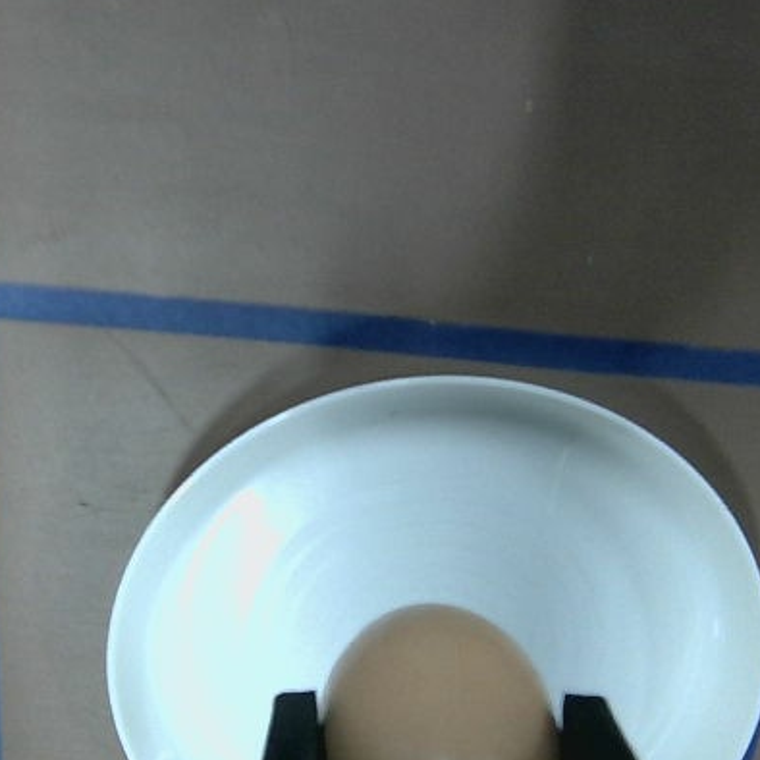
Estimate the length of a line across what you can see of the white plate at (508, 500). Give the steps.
Actual span ≈ 17.1 cm
Edge pixels: (117, 600), (759, 577)
Span in the image = √((759 − 117)² + (600 − 577)²) = 642 px
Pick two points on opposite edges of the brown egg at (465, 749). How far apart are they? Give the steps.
Actual span ≈ 3.7 cm
Edge pixels: (326, 749), (558, 749)
Span in the image = 558 − 326 = 232 px
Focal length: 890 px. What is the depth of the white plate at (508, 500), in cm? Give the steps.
Depth = focal length × actual span ÷ span in the image = 890 × 17.1 ÷ 642 = 23.7 cm
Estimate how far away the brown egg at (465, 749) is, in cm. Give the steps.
Depth = focal length × actual span ÷ span in the image = 890 × 3.7 ÷ 232 = 14.2 cm
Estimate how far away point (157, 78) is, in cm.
21.2
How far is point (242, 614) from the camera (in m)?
0.26
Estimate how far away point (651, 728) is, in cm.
26.8
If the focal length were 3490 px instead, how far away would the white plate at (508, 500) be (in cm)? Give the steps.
Depth = focal length × actual span ÷ span in the image = 3490 × 17.1 ÷ 642 = 93.0 cm
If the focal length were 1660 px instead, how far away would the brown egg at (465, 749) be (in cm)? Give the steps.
Depth = focal length × actual span ÷ span in the image = 1660 × 3.7 ÷ 232 = 26.5 cm
